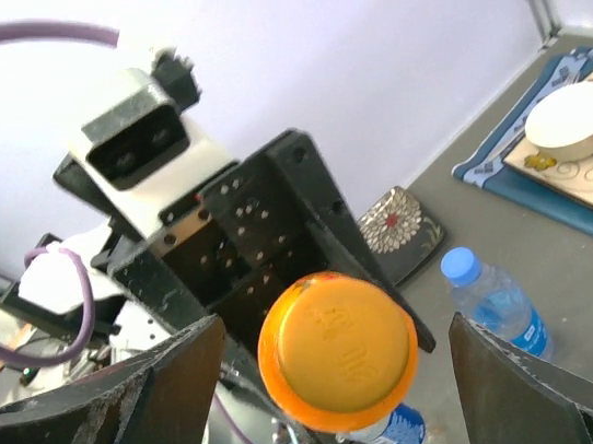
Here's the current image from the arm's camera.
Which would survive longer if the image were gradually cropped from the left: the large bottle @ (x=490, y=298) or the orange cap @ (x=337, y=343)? The large bottle
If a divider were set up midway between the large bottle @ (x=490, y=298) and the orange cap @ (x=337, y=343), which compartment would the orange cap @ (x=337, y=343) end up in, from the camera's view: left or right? Left
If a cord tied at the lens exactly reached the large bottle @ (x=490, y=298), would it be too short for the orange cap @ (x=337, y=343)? No
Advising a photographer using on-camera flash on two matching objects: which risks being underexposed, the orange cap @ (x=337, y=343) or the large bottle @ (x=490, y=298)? The large bottle
